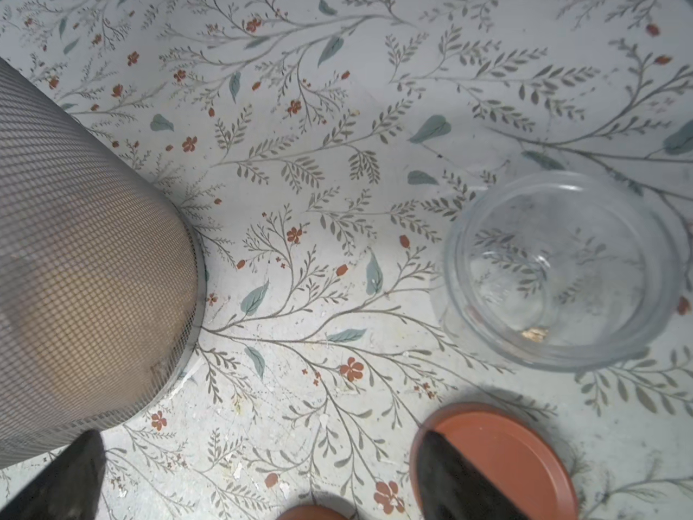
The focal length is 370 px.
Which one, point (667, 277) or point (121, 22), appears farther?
point (121, 22)

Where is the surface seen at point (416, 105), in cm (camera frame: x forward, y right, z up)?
(31.4, 5.3, 11.9)

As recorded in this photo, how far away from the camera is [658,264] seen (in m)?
0.178

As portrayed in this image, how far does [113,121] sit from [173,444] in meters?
0.313

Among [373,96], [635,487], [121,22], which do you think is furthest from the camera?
[121,22]

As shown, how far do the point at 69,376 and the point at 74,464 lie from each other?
0.372 feet

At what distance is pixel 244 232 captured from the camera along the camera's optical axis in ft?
1.005

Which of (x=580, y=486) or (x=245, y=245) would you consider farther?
(x=245, y=245)

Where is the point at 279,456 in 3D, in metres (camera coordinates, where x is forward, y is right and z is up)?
(0.267, -0.051, -0.133)

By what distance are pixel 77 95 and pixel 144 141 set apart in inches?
4.97

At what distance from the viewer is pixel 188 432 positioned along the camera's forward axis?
0.275 metres

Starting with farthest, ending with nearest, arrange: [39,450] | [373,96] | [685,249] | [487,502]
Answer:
[373,96] > [685,249] > [39,450] > [487,502]

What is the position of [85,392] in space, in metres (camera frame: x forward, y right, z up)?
(0.173, -0.140, -0.067)

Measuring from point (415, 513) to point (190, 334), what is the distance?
0.197 metres

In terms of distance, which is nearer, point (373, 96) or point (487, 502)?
point (487, 502)

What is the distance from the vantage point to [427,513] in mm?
98

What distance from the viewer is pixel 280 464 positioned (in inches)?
10.44

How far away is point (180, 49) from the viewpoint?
1.178ft

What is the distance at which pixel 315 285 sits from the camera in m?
0.291

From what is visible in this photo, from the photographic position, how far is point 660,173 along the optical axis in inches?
11.20

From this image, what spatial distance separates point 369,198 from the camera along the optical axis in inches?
11.85

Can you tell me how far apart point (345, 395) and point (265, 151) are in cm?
20.1

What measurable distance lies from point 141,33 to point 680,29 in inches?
18.59
